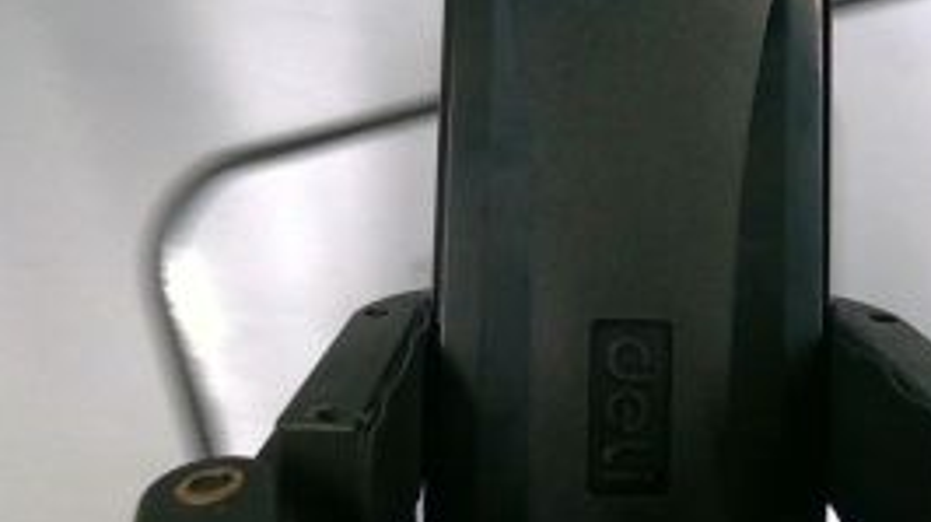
Which side of the embossed logo do I nudge, left or right, so it ends up closer to the middle of the image?
Answer:
right
Is it true that the embossed logo is anywhere but the left half of the image?
Answer:
yes
